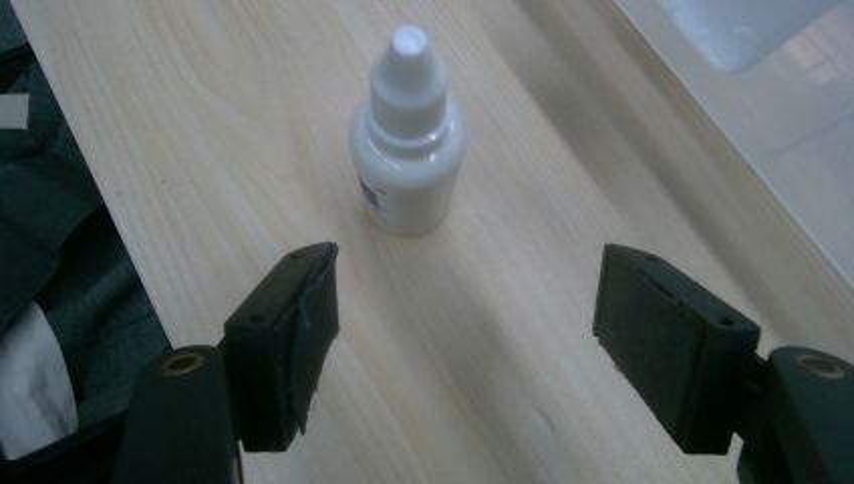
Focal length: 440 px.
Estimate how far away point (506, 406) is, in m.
0.145
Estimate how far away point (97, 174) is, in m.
0.155
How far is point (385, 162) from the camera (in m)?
0.106
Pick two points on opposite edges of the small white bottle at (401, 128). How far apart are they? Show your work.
Physical size: about 2.8 cm
Endpoints: (356, 115), (464, 147)
Size in pixels = sqrt((464 - 356)^2 + (147 - 115)^2) = 113 px
